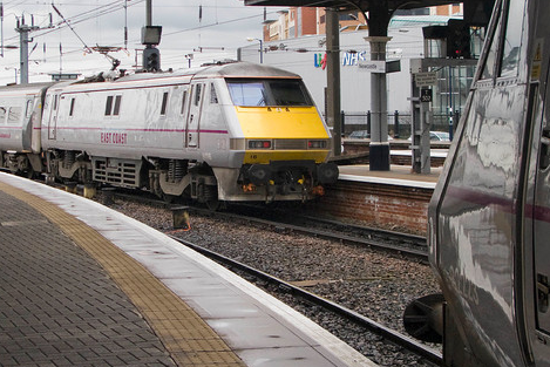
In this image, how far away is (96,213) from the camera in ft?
57.6

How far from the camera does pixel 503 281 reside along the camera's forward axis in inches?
186

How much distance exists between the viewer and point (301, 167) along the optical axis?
19.5 meters

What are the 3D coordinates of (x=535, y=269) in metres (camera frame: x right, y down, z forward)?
(1.14, 0.37, 4.39)

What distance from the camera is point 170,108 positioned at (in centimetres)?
2085

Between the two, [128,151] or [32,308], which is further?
[128,151]

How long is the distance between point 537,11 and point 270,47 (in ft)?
165

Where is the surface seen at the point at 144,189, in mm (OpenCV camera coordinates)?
(-3033, 137, 23242)

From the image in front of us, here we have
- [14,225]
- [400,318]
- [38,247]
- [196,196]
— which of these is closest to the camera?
[400,318]

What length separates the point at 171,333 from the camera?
7.91 meters

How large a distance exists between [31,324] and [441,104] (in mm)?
44194

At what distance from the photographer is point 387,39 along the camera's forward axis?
24.1 meters

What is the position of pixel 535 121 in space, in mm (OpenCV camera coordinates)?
(1180, -282, 4548)

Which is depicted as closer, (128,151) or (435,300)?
(435,300)

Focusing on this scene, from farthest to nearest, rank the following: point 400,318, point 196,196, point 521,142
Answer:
1. point 196,196
2. point 400,318
3. point 521,142

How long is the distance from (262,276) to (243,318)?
4167 mm

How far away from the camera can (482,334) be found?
513cm

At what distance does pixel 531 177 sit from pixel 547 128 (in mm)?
231

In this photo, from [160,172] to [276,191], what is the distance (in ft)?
12.6

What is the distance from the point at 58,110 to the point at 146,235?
1435 cm

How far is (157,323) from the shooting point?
8.29 meters

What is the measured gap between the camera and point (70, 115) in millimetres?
26962

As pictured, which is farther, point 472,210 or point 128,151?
point 128,151
